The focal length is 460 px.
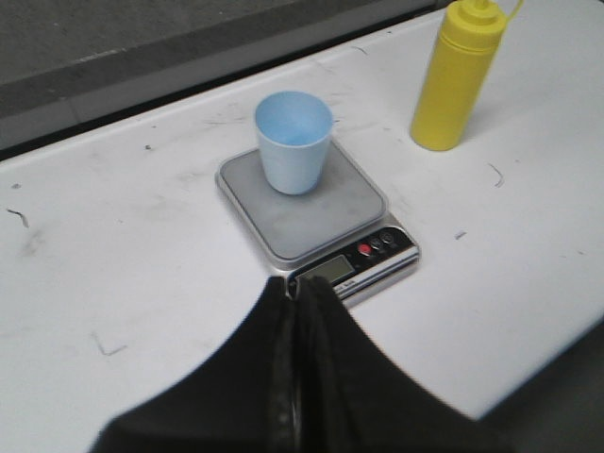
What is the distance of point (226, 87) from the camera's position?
63.2 centimetres

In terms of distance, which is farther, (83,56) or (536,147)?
(536,147)

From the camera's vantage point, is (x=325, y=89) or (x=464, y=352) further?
(x=325, y=89)

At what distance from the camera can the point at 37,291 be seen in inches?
17.32

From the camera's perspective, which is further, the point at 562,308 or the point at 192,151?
the point at 192,151

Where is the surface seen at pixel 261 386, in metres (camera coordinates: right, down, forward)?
(-0.006, 0.026, 0.068)

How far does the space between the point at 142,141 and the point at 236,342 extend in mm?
522

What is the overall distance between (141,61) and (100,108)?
81mm

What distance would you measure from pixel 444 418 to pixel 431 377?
1.240 ft

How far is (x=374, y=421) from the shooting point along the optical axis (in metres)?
0.061

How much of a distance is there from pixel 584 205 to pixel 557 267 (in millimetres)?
104

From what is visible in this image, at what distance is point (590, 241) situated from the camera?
50.7cm

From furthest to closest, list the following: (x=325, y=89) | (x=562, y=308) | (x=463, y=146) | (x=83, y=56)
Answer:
(x=325, y=89) > (x=463, y=146) > (x=83, y=56) > (x=562, y=308)

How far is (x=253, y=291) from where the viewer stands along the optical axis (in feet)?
1.475

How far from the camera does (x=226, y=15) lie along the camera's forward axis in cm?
56.5

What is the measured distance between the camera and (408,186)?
0.542 m

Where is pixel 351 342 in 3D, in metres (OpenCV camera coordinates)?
(0.009, 0.025, 0.086)

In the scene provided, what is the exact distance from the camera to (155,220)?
1.627 ft

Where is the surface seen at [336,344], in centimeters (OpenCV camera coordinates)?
(0.6, 2.6, 8.5)

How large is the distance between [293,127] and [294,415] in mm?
403

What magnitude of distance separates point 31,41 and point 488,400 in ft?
1.922

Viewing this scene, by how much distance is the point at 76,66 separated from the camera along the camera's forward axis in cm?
50.1

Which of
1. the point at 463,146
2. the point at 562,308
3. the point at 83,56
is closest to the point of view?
the point at 562,308
